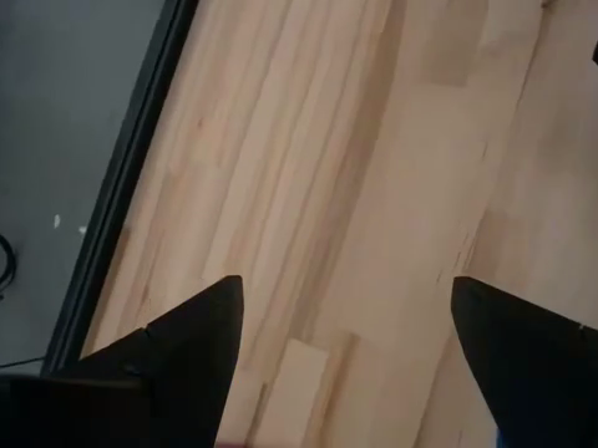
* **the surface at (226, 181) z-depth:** 18 inches.
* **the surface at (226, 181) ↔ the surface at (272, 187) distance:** 2 inches.
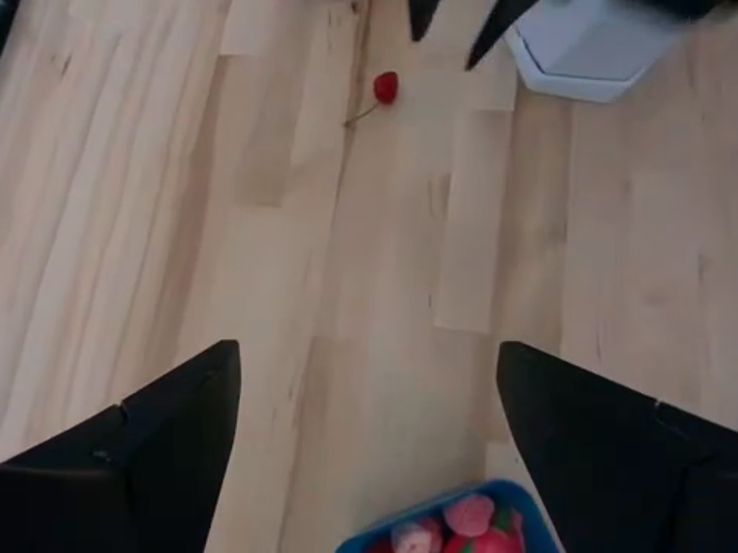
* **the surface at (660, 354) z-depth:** 15 inches.
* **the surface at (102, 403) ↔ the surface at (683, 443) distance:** 17 inches.
